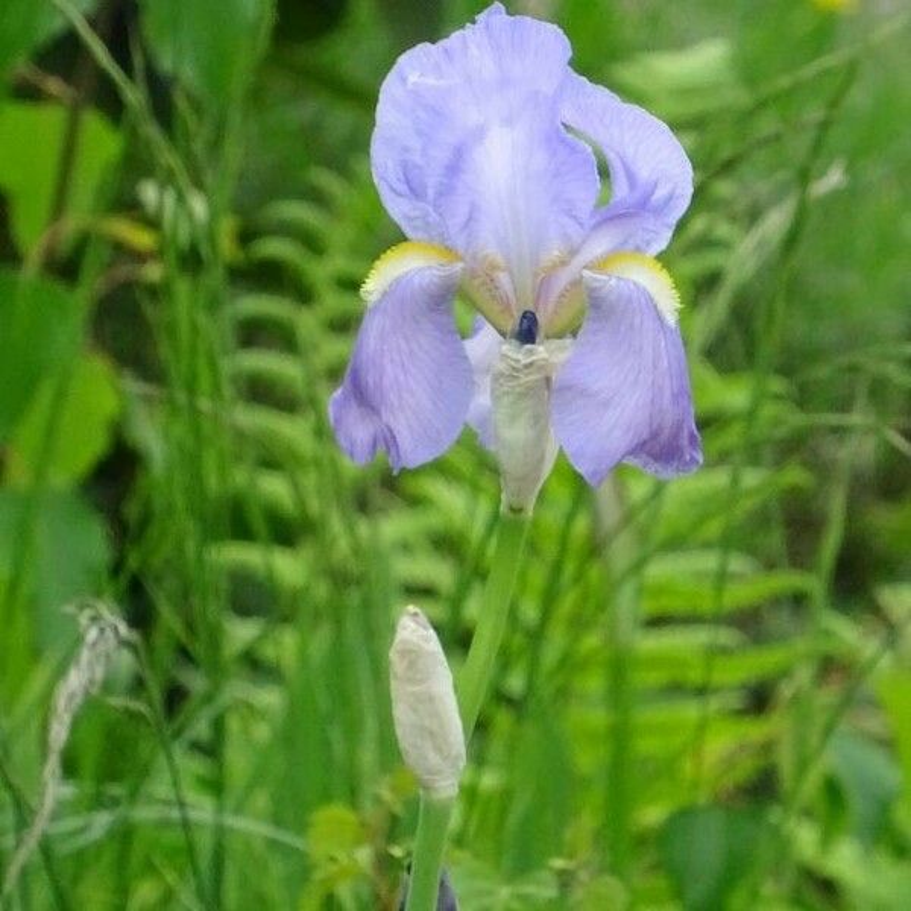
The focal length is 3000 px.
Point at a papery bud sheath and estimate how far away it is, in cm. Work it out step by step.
Position in the image: (425, 706)
Opposite edges: (407, 608), (442, 797)
Apparent span = √((442 − 407)² + (797 − 608)²) = 192 px
Physical span ≈ 4.2 cm
Depth = focal length × physical span / apparent span = 3000 × 4.2 / 192 = 65.6 cm
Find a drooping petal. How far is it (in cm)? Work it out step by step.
Position in the image: (626, 387)
Opposite edges: (612, 277), (633, 463)
Apparent span = √((633 − 612)² + (463 − 277)²) = 187 px
Physical span ≈ 4.1 cm
Depth = focal length × physical span / apparent span = 3000 × 4.1 / 187 = 65.8 cm
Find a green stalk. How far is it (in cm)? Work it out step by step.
Position in the image: (469, 703)
Opposite edges: (415, 910), (518, 515)
Apparent span = √((518 − 415)² + (910 − 515)²) = 408 px
Physical span ≈ 9.0 cm
Depth = focal length × physical span / apparent span = 3000 × 9.0 / 408 = 66.2 cm
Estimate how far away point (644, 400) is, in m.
0.657
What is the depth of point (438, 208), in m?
0.698
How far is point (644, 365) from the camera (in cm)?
65.9
